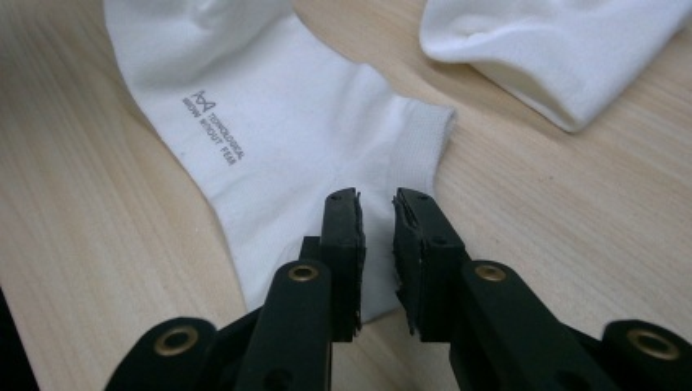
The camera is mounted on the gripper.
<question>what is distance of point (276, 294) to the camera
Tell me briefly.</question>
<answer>Depth: 6.3 cm.</answer>
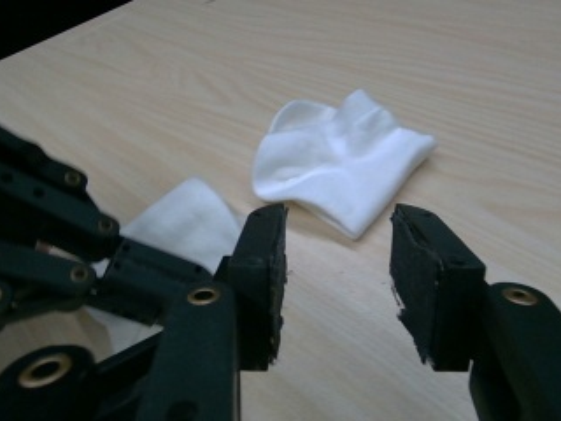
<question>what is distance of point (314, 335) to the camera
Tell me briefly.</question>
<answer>Depth: 16.7 cm.</answer>
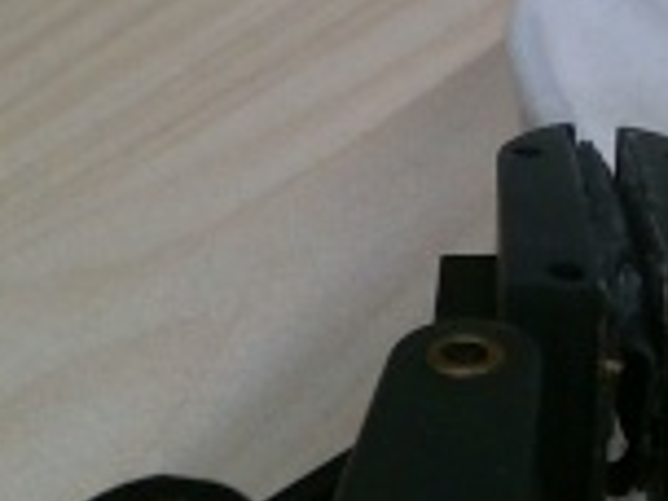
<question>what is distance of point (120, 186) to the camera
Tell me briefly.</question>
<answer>Depth: 16.2 cm.</answer>
